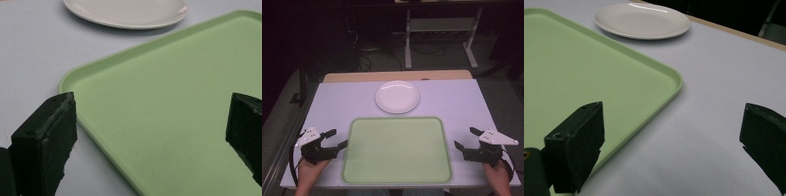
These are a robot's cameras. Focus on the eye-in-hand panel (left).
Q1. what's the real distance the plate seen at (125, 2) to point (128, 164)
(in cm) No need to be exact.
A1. Approximately 31 cm.

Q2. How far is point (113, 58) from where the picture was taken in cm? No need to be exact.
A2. 25 cm.

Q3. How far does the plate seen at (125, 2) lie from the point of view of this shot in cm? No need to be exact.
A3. That's 40 cm.

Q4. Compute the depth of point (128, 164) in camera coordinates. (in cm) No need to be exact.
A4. 18 cm.

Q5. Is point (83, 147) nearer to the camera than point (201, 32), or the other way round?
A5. Point (83, 147) is in front.

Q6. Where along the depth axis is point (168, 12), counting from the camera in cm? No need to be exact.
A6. Somewhere near 38 cm.

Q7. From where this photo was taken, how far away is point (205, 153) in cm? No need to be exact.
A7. Roughly 19 cm.

